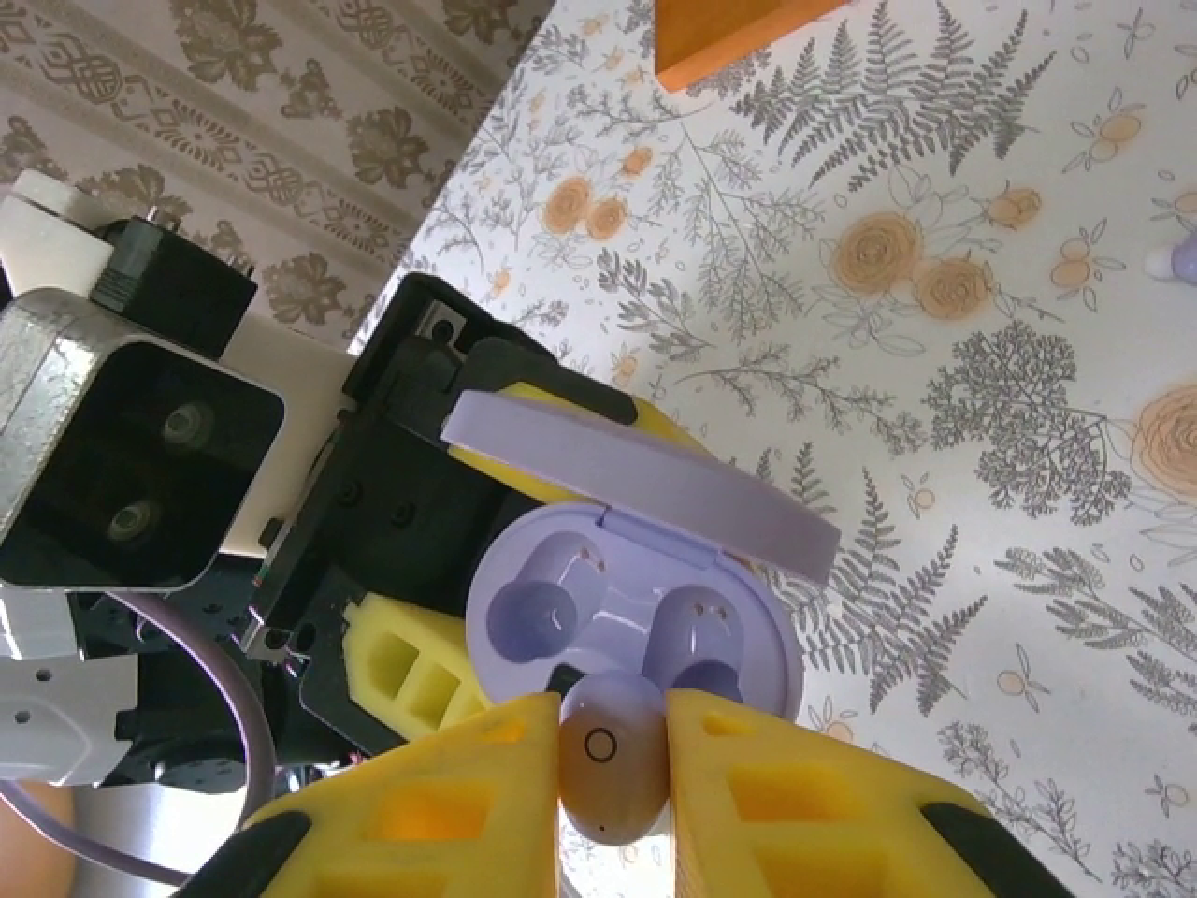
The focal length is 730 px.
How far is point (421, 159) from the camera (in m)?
0.64
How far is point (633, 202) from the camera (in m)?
0.44
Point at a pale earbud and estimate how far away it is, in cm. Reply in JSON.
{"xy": [612, 775], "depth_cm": 8.7}
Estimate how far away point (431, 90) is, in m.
0.61
